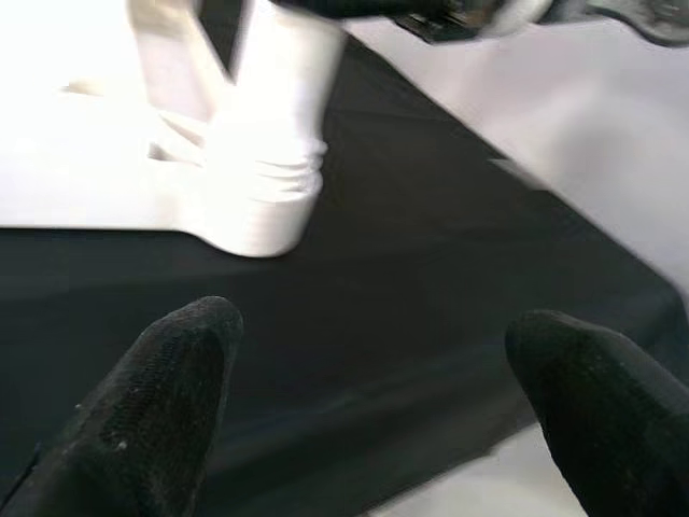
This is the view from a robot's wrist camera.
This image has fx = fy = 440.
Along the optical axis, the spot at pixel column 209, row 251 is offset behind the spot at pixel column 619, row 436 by 0.201 metres.
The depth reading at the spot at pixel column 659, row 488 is 0.061 metres.
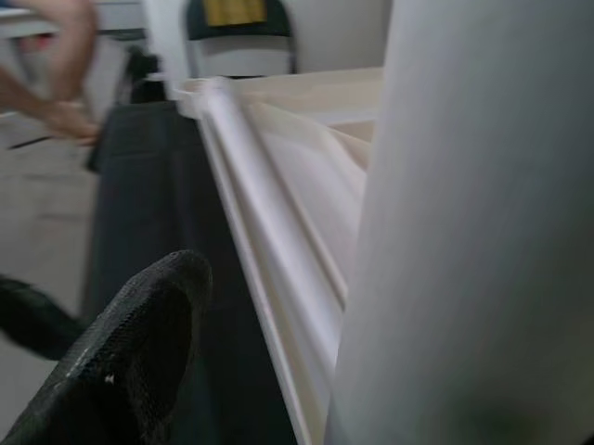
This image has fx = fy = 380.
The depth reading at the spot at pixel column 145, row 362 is 0.065 metres.
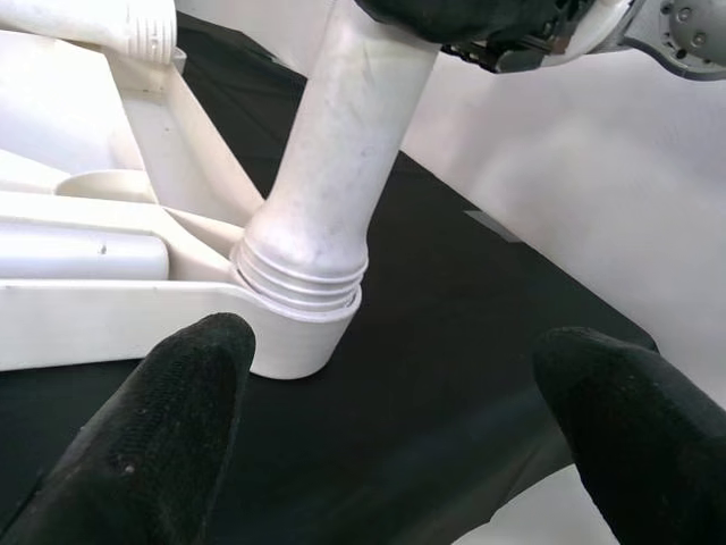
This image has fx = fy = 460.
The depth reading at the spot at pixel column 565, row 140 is 0.504 metres.
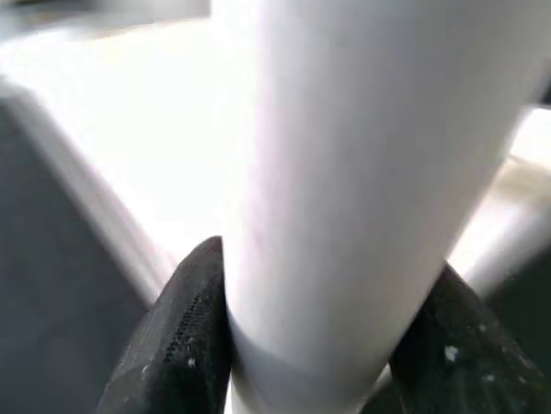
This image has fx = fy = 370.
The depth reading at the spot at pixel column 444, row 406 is 0.062 metres.
